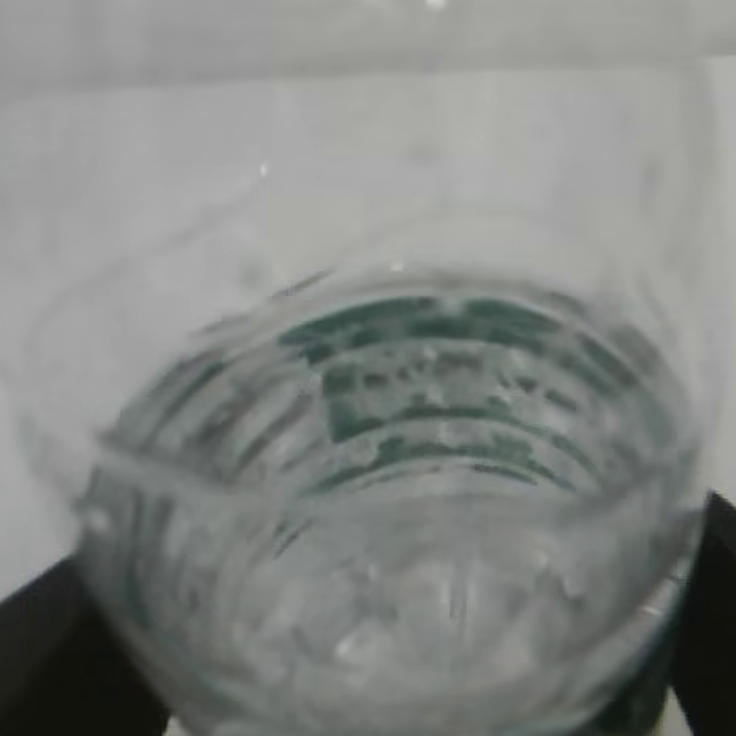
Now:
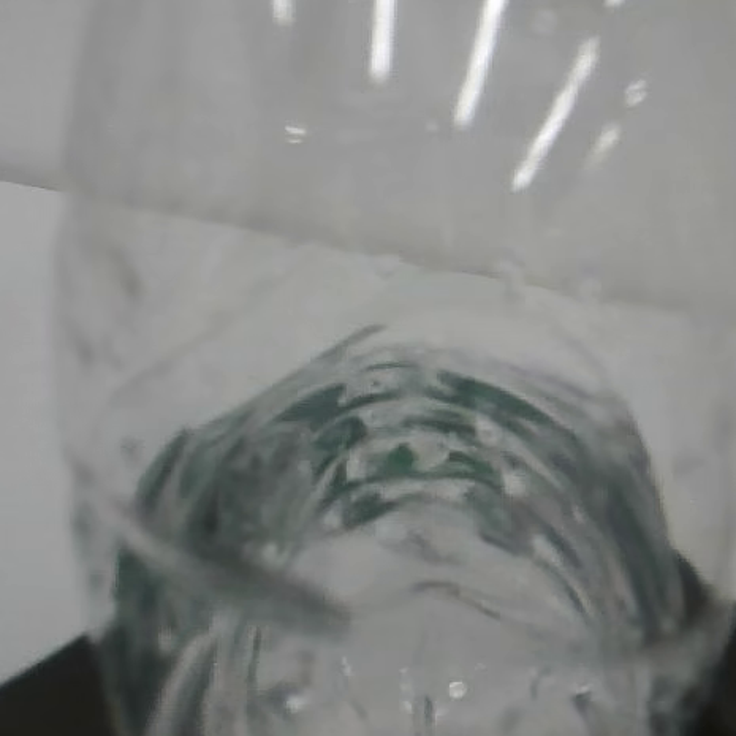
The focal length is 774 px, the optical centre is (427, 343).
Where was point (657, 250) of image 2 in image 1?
out of view
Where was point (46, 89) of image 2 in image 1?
out of view
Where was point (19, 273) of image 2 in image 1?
out of view
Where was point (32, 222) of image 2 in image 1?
out of view
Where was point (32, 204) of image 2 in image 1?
out of view
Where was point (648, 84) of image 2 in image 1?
out of view
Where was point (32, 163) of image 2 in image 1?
out of view
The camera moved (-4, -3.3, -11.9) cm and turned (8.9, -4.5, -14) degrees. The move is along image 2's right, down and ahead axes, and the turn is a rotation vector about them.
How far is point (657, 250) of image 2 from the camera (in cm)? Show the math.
Same point in image 1: out of view, so can't triangulate
Depth ≈ 45.6 cm
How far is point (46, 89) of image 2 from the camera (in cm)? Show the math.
Same point in image 1: out of view, so can't triangulate
Depth ≈ 53.2 cm
